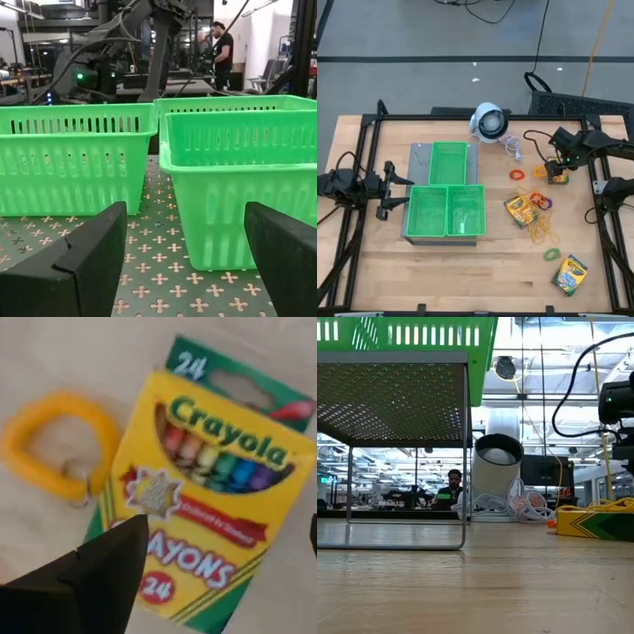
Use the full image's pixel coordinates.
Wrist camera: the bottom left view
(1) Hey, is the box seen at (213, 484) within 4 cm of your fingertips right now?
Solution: Yes
